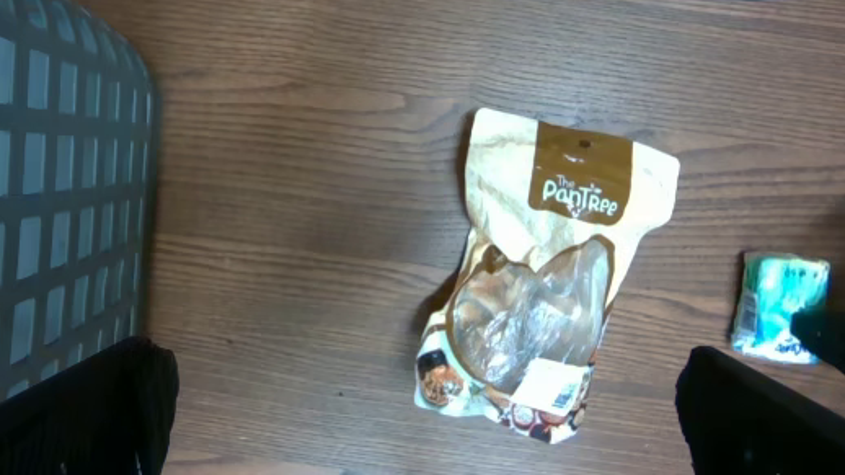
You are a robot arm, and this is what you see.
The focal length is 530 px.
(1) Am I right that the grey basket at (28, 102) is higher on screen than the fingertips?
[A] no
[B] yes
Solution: [B]
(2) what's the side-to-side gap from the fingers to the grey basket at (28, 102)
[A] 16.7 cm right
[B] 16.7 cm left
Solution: [B]
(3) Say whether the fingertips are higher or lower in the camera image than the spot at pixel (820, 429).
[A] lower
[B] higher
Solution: [B]
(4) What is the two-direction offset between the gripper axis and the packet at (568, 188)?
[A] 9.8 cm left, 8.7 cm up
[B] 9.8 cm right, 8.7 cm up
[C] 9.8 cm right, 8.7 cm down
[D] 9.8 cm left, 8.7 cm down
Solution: [C]
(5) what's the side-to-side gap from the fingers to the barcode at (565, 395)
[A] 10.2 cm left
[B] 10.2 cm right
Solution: [B]
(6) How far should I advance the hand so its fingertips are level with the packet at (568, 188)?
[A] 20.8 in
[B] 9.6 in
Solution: [B]
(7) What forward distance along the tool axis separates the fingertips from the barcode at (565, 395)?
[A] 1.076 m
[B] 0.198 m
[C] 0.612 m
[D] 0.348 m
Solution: [B]
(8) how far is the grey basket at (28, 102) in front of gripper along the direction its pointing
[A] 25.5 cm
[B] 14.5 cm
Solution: [B]
